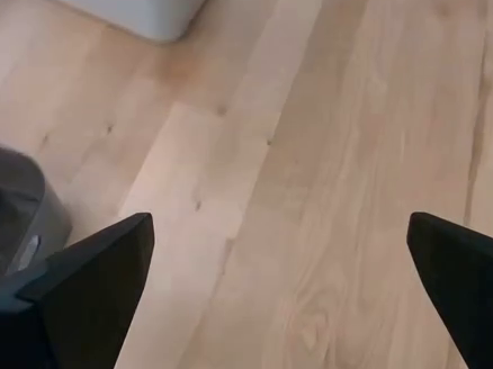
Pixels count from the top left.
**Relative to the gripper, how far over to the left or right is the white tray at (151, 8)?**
left 90 mm

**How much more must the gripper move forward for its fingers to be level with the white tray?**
237 mm

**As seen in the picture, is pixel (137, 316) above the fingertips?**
no

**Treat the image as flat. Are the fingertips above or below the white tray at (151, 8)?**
below

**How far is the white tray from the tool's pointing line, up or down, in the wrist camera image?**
up 80 mm

